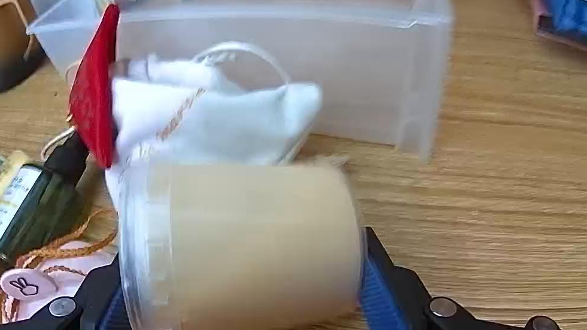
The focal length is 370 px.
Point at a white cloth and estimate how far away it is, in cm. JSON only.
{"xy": [173, 110], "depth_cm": 14.7}
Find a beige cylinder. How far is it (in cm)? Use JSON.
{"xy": [227, 251], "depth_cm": 8.3}
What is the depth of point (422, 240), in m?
0.140
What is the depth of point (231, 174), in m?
0.097
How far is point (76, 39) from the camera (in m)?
0.206
